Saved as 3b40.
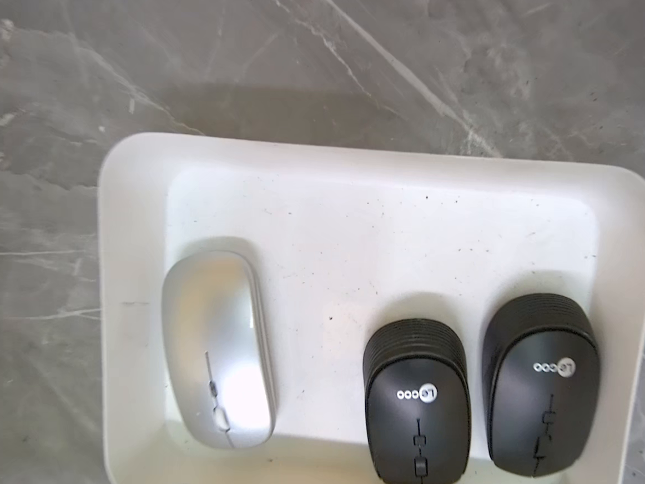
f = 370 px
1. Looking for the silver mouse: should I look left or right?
left
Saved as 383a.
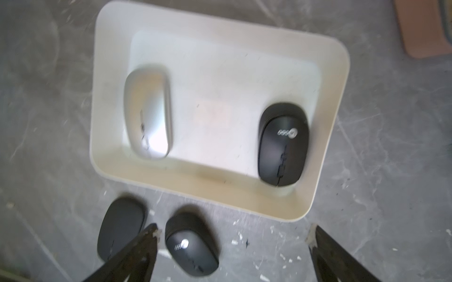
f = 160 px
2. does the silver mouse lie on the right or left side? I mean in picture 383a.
left
